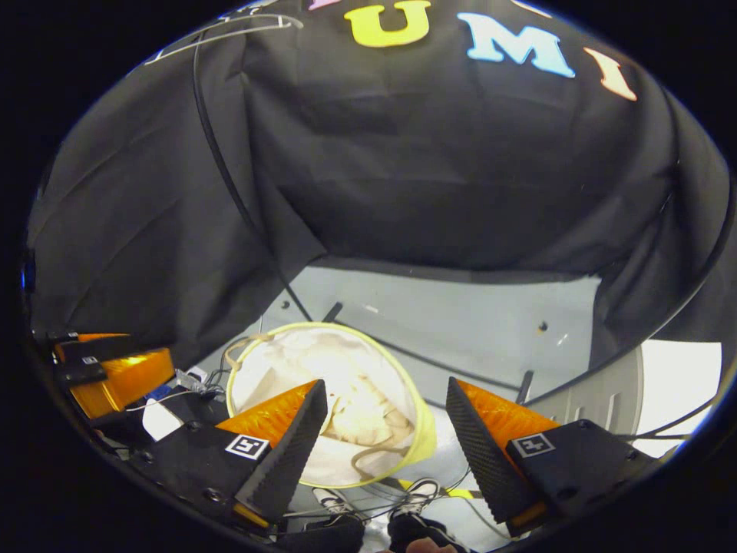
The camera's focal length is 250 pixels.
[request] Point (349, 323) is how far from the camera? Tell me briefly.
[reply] The depth of point (349, 323) is 1014 mm.
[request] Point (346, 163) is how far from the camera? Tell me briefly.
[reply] The depth of point (346, 163) is 839 mm.
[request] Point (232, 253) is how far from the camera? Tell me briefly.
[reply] The depth of point (232, 253) is 875 mm.
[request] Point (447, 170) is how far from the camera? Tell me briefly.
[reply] The depth of point (447, 170) is 766 mm.
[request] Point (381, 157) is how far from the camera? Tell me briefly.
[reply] The depth of point (381, 157) is 788 mm.
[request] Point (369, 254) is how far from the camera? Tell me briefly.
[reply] The depth of point (369, 254) is 1212 mm.
